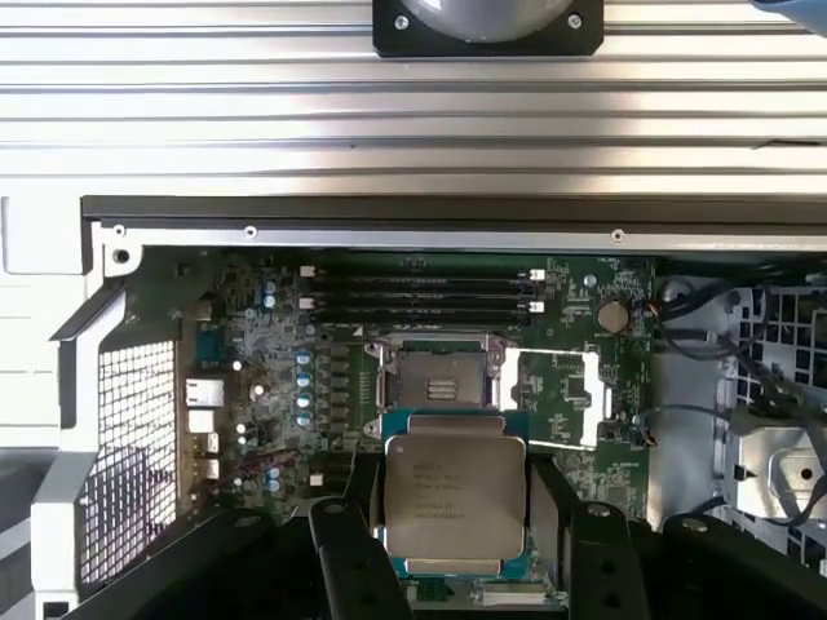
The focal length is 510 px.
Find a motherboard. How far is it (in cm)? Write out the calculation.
Pixel: (319, 341)
Edge pixels: (222, 385), (649, 385)
Size in the image = 649 - 222 = 427 px
True size ≈ 28.4 cm
Distance = focal length · true size / size in the image = 510 · 28.4 / 427 = 33.9 cm
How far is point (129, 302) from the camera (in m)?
0.21
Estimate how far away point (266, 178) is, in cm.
36.1
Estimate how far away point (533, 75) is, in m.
0.36
